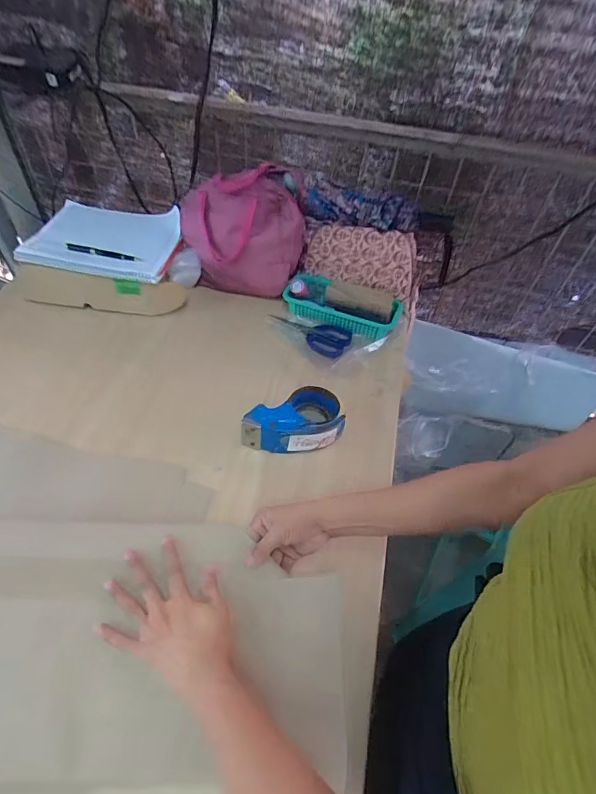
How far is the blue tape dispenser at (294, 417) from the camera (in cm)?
69.7
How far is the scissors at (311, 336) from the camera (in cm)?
85.7
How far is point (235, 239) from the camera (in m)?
0.804
